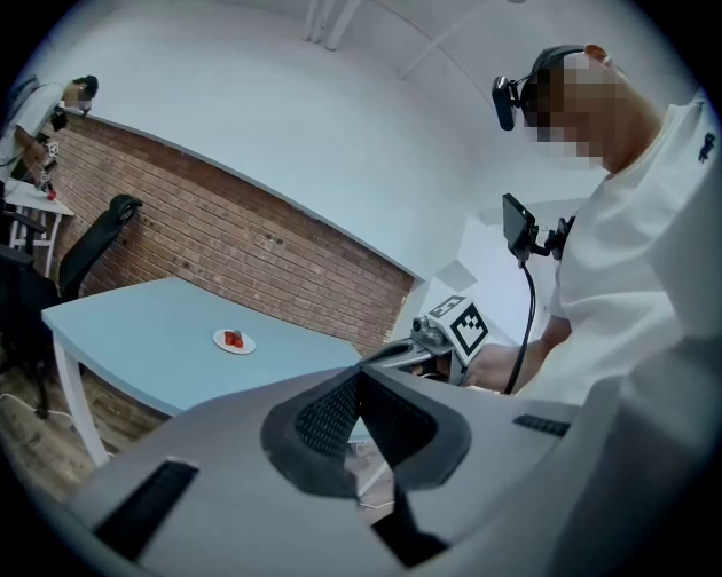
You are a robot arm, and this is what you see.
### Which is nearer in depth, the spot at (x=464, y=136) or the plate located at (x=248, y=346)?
the plate located at (x=248, y=346)

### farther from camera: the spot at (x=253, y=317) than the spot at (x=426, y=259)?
no

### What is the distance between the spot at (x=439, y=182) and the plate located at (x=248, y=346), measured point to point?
~166.0 centimeters

